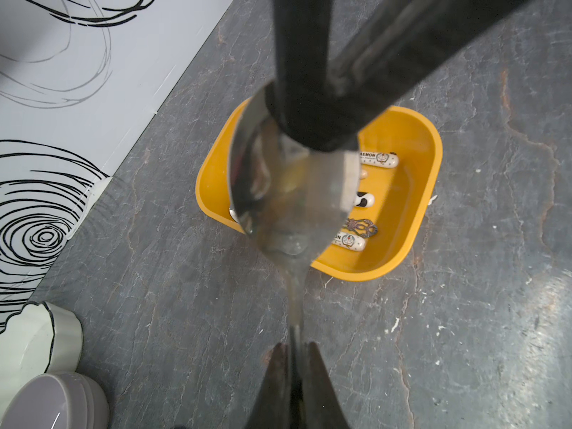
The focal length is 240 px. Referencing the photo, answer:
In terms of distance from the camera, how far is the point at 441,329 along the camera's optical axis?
8.26 inches

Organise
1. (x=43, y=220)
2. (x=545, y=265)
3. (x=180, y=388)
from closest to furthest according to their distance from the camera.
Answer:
(x=545, y=265) → (x=180, y=388) → (x=43, y=220)

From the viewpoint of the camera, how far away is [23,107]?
39.2 centimetres

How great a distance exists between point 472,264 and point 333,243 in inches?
5.15

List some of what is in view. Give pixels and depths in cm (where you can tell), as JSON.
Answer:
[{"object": "storage box", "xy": [425, 156], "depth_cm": 22.5}, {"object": "shiny steel spoon", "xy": [288, 193]}]

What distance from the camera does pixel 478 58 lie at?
28.7 centimetres

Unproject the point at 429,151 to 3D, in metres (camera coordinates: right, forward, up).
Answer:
(0.131, 0.215, 0.054)

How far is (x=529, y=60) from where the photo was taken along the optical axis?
264 millimetres

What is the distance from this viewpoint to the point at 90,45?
1.396 feet

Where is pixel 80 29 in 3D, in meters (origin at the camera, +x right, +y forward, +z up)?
(-0.337, 0.411, 0.286)

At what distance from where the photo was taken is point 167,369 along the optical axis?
293mm

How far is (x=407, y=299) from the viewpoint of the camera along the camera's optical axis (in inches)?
8.96

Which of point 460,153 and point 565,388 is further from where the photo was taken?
point 460,153

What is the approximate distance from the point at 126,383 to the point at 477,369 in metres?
0.385

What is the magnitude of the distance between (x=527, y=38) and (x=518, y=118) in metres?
0.108

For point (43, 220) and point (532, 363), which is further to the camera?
point (43, 220)

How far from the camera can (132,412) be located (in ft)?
0.953

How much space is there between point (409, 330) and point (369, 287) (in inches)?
1.93
